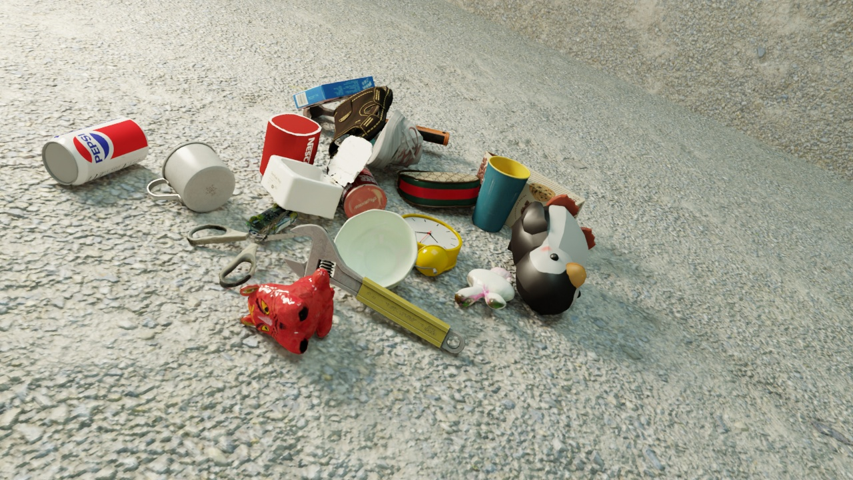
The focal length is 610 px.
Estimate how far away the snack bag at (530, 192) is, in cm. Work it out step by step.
Edge pixels: (479, 165), (581, 208)
True span across the view ≈ 20.8 cm
Span in pixels = √((581 - 479)² + (208 - 165)²) = 111 px
Depth = focal length · true span / span in pixels = 610 · 20.8 / 111 = 114.3 cm
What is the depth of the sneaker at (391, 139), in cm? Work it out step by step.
Edge pixels: (397, 110), (397, 166)
True span across the view ≈ 10.5 cm
Span in pixels = 166 - 110 = 56 px
Depth = focal length · true span / span in pixels = 610 · 10.5 / 56 = 114.4 cm
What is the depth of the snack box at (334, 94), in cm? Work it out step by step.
Edge pixels: (294, 101), (373, 80)
True span across the view ≈ 16.8 cm
Span in pixels = √((373 - 294)² + (101 - 80)²) = 82 px
Depth = focal length · true span / span in pixels = 610 · 16.8 / 82 = 125.0 cm
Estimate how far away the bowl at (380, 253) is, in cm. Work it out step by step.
Edge pixels: (346, 220), (411, 269)
True span across the view ≈ 11.4 cm
Span in pixels = √((411 - 346)² + (269 - 220)²) = 81 px
Depth = focal length · true span / span in pixels = 610 · 11.4 / 81 = 85.9 cm
